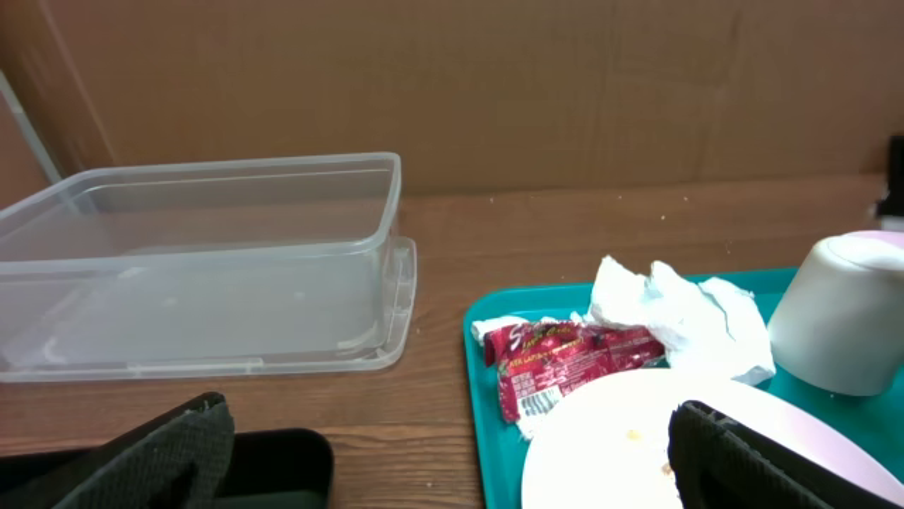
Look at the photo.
Operator: Measured only along the gripper's pointing direction, how far away from the fingertips is the white cup?
a) 16 centimetres
b) 12 centimetres
Robot: a
Operator: What lateral offset do the fingertips have to make up to be aligned with the white cup?
a) 24 centimetres to the left
b) 24 centimetres to the right
Robot: b
